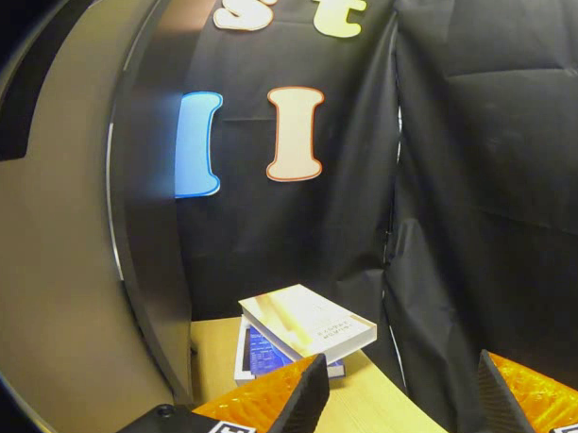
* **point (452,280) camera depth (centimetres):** 68.7
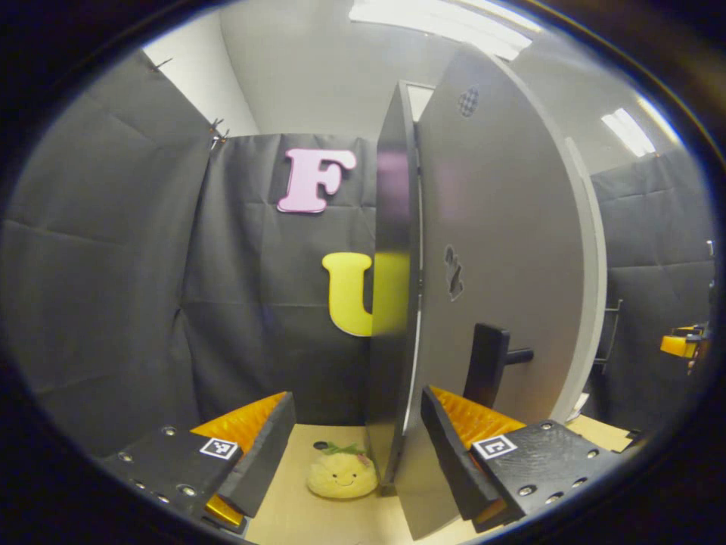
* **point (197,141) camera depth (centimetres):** 68.2
